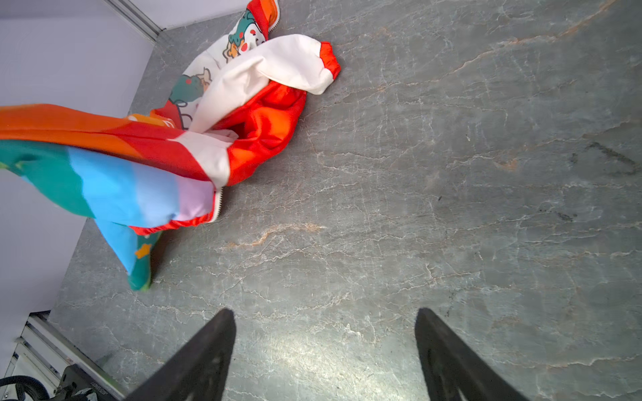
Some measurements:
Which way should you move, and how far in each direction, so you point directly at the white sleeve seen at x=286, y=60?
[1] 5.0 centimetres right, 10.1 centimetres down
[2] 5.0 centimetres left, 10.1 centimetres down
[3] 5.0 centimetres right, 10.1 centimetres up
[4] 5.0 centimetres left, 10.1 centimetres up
4

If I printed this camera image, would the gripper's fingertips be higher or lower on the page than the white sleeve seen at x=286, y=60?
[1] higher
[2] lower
2

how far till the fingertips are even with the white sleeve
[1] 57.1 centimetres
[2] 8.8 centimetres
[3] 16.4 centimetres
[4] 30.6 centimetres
4

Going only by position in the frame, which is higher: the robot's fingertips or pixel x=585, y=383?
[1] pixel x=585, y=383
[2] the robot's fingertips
2

